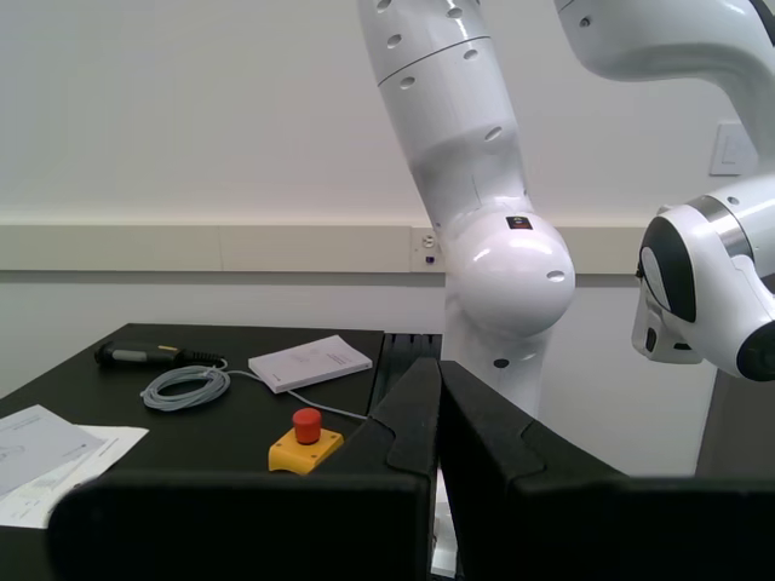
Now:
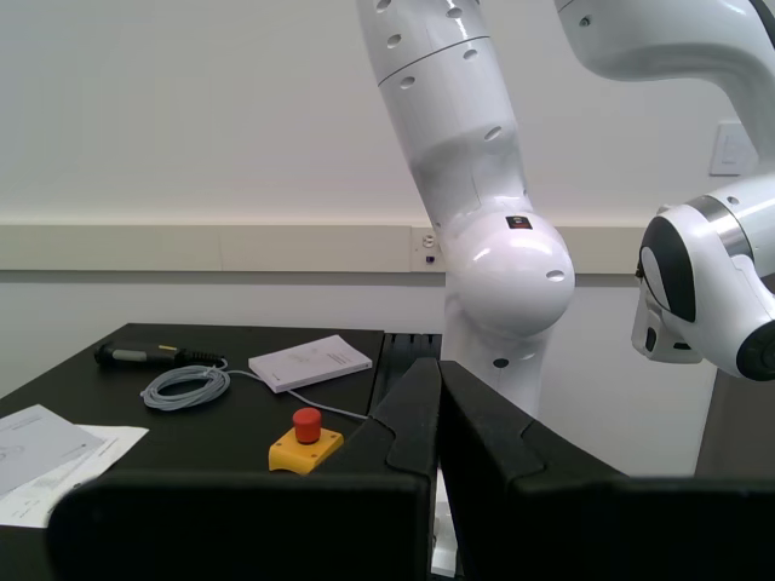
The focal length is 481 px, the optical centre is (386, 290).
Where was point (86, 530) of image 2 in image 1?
on the gripper
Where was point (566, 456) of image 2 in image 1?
on the gripper
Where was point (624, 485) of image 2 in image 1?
on the gripper
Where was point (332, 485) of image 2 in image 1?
on the gripper
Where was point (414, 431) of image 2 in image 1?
on the gripper
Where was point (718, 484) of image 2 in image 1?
on the gripper
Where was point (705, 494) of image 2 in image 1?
on the gripper
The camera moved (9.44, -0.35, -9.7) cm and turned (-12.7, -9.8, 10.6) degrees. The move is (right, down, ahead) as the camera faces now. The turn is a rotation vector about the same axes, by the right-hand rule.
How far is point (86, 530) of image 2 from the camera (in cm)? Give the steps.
In image 1: it moves with the camera, so can't triangulate
Depth by eye ≈ 3.7 cm
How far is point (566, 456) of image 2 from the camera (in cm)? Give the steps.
In image 1: it moves with the camera, so can't triangulate
Depth by eye ≈ 6.2 cm
